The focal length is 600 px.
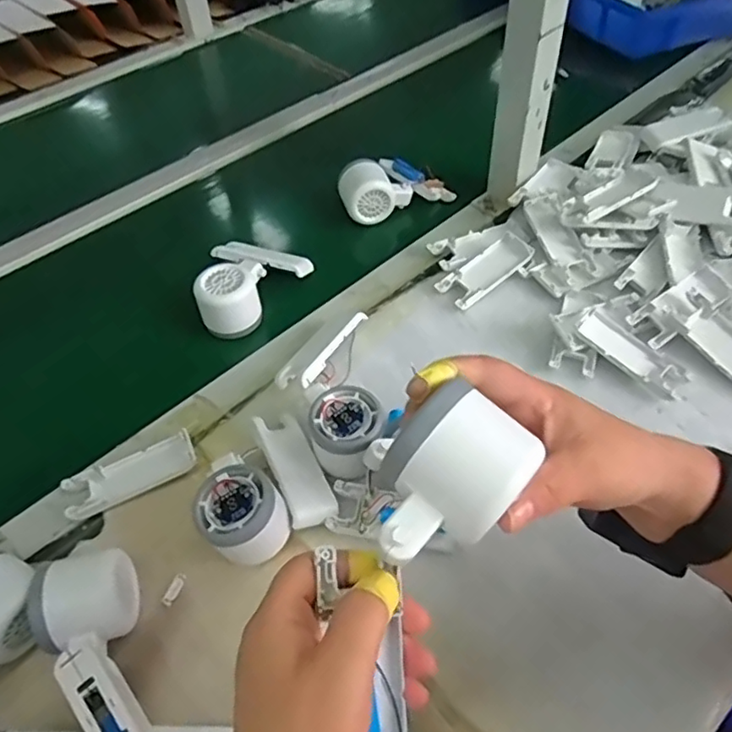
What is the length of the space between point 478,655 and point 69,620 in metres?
0.267

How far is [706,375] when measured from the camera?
51.8cm

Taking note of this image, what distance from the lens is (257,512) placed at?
16.28 inches

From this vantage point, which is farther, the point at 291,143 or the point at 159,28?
the point at 159,28

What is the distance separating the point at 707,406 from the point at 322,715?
1.412 ft

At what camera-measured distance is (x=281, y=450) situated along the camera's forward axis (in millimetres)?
474

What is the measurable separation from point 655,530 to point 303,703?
22.2cm

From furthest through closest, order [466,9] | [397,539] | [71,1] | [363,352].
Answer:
[466,9] > [71,1] > [363,352] > [397,539]

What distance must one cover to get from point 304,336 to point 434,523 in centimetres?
34.0

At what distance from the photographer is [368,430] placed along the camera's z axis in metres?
0.451

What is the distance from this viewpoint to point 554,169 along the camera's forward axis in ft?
2.213

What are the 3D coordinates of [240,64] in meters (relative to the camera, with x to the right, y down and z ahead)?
(-0.213, -0.511, 1.012)

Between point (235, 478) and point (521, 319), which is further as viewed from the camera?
point (521, 319)

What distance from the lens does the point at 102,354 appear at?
0.648m

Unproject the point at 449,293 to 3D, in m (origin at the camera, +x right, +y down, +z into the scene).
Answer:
(0.083, -0.072, 0.592)

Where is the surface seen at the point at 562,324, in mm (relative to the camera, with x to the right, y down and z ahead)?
(177, -38, 538)

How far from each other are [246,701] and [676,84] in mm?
916

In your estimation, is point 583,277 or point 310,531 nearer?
point 310,531

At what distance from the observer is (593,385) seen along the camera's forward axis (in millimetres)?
525

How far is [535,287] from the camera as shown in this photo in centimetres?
60.0

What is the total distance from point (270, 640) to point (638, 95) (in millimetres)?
795

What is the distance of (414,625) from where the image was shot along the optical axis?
27.9cm

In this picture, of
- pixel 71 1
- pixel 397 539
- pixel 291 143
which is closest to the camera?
pixel 397 539
